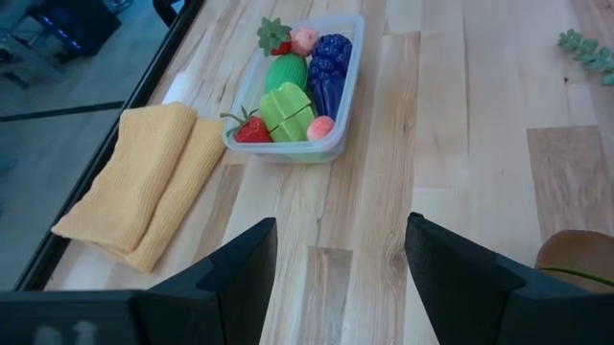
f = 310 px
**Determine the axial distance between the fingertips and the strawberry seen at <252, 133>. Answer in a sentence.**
The approach depth from the fingertips to the strawberry seen at <252, 133> is about 7.2 inches.

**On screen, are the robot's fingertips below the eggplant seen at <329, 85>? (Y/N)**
Y.

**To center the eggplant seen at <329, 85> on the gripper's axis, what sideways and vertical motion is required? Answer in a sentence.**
The in-plane displacement from the gripper axis to the eggplant seen at <329, 85> amounts to 0.3 inches right and 1.4 inches up.

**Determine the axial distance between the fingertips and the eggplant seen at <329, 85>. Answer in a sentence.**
The approach depth from the fingertips to the eggplant seen at <329, 85> is about 8.6 inches.

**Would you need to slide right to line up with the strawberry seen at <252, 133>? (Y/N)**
N

